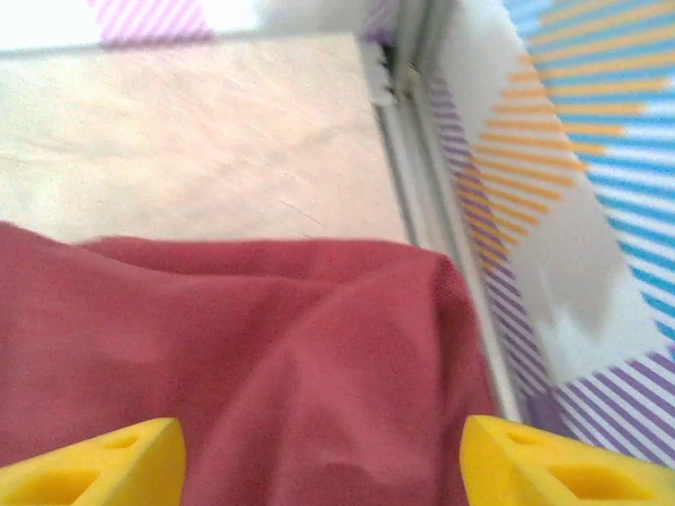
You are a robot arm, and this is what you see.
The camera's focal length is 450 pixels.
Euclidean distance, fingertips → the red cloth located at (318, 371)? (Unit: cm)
8
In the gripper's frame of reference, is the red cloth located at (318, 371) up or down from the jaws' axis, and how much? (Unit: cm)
4 down
